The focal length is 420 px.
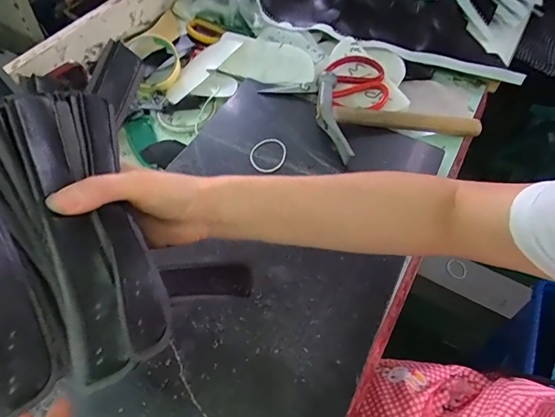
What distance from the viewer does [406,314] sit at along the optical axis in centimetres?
113.0

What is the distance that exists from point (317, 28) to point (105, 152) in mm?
471

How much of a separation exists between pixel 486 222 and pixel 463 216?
0.70 inches

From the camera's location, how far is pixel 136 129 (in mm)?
588

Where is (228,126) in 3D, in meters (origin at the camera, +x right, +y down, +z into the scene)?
(-0.064, -0.108, 0.559)

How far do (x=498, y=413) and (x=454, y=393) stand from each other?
6.4cm

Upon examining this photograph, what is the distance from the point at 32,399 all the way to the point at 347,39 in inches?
23.35

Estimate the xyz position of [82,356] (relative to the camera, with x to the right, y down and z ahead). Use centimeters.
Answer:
(-11.6, 8.8, 25.2)

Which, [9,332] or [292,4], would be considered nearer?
[9,332]

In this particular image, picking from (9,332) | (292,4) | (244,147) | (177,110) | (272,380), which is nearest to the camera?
(9,332)

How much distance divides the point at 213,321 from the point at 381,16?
1.824ft

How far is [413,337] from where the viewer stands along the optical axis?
1165 mm

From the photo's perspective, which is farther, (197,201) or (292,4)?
(292,4)

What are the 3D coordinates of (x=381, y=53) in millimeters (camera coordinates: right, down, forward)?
(158, -236, 647)

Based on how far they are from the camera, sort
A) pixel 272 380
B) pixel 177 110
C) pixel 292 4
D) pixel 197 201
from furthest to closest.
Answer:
pixel 292 4 → pixel 177 110 → pixel 272 380 → pixel 197 201

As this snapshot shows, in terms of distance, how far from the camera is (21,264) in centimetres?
26.1

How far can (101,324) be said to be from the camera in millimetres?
259

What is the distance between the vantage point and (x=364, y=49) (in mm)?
639

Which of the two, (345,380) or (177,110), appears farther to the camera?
(177,110)

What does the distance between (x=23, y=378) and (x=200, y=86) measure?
0.48m

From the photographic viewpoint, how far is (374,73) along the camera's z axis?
61.4 cm

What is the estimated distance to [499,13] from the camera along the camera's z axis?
644 millimetres

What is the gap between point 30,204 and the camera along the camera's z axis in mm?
259
